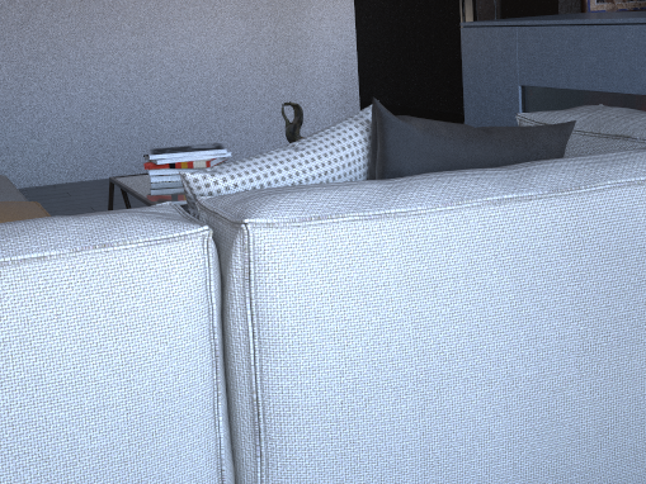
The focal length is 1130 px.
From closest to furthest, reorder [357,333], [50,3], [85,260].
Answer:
[85,260] < [357,333] < [50,3]

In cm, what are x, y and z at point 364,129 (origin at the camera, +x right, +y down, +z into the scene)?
(8, -22, 219)

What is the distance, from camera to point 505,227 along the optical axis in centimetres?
187

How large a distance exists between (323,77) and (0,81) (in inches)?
80.8

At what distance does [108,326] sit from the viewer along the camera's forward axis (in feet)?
5.37

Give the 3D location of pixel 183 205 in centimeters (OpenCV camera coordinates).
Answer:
(-41, -11, 329)

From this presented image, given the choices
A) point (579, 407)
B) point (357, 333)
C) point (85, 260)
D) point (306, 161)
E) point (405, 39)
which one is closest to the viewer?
point (85, 260)

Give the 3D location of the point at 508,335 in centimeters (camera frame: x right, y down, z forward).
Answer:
(30, 15, 186)

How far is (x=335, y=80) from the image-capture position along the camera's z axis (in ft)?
23.9

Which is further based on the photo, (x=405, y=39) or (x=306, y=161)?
(x=405, y=39)

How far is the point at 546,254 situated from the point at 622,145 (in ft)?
2.53

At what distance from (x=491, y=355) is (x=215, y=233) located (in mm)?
484

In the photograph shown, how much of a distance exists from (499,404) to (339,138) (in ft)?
1.95

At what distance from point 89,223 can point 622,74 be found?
9.44ft

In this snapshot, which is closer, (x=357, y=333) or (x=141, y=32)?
(x=357, y=333)

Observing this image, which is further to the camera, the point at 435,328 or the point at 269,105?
the point at 269,105

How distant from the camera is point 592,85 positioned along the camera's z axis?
4.31m

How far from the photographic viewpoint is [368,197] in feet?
6.06

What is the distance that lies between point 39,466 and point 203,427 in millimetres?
258

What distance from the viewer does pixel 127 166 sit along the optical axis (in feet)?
22.5

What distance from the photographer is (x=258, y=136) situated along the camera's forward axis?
23.4 feet

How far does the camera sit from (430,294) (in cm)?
181

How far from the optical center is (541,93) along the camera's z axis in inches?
184
